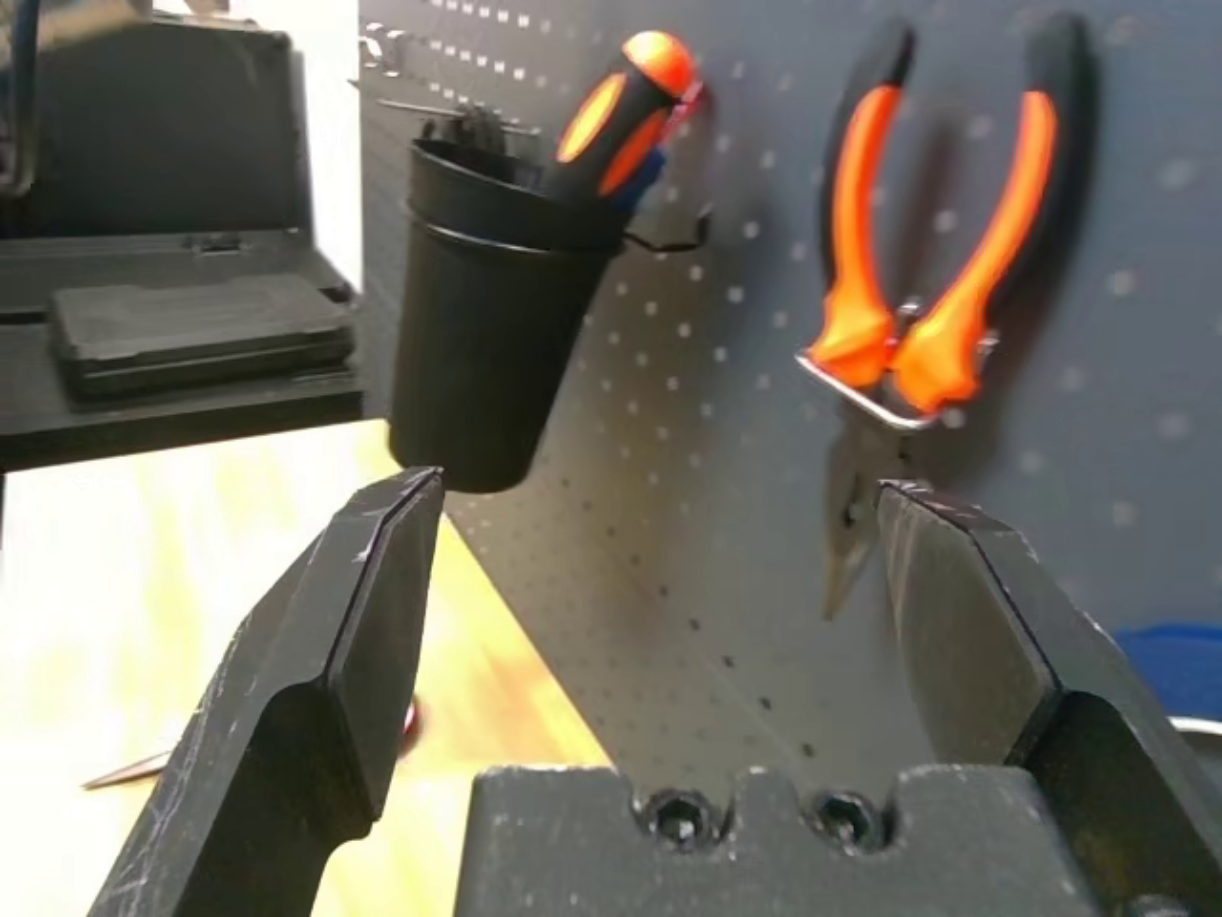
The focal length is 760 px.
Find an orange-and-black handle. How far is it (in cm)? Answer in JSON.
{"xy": [617, 125], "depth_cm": 22.8}
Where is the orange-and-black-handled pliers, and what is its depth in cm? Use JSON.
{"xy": [930, 363], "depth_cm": 19.1}
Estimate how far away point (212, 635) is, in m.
0.47
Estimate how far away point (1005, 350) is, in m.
0.20
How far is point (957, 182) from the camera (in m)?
0.20
